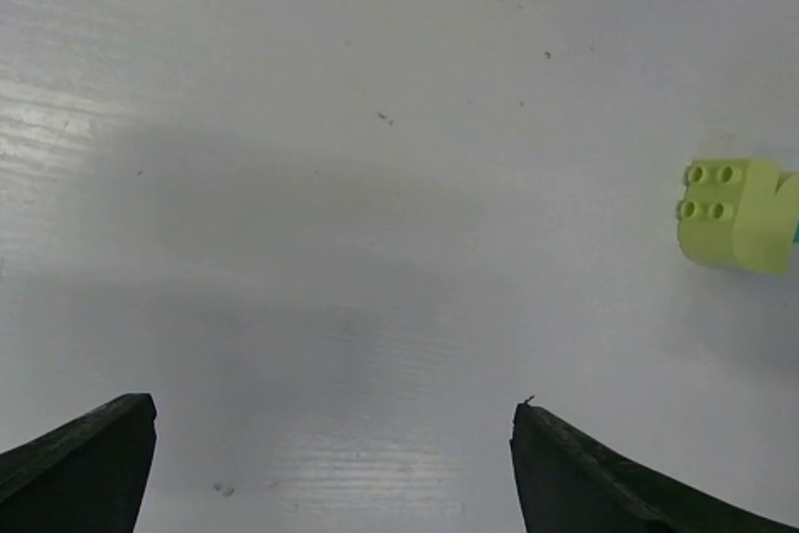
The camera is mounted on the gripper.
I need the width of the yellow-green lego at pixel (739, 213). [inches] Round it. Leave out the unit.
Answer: 2
